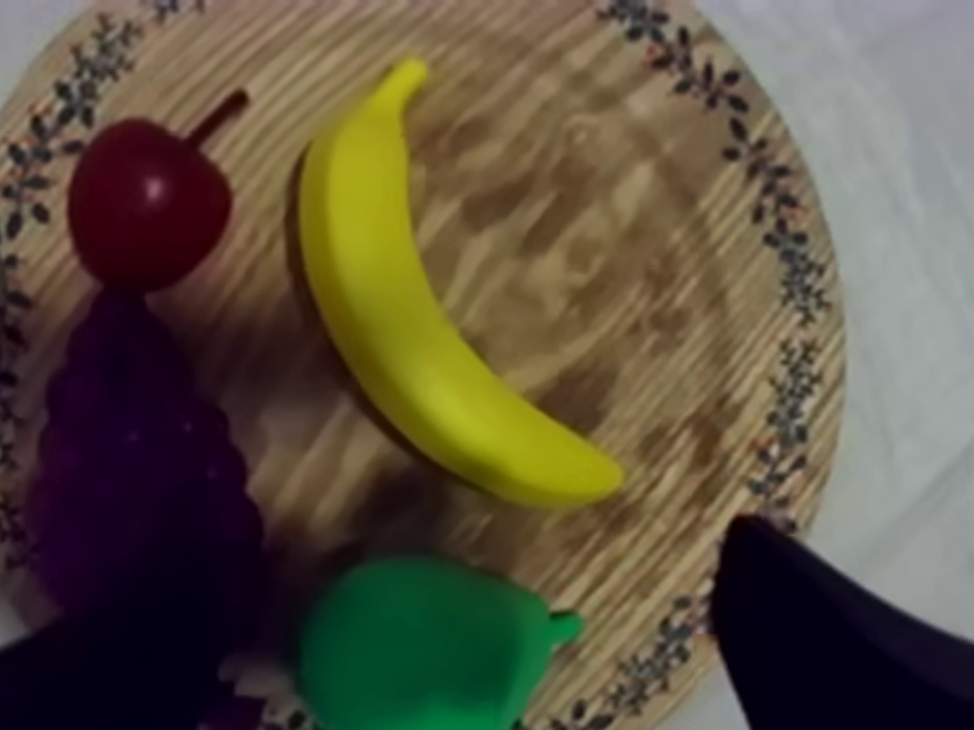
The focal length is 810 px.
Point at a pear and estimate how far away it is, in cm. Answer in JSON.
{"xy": [418, 653], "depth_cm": 21.9}
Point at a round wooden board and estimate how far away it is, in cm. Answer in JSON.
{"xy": [701, 274], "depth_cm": 28.6}
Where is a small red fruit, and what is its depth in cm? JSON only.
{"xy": [144, 203], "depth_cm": 21.2}
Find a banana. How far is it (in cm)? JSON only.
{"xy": [428, 334], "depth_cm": 23.8}
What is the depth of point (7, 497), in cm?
23.8
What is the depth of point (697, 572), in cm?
28.7
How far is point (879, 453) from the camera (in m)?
0.310
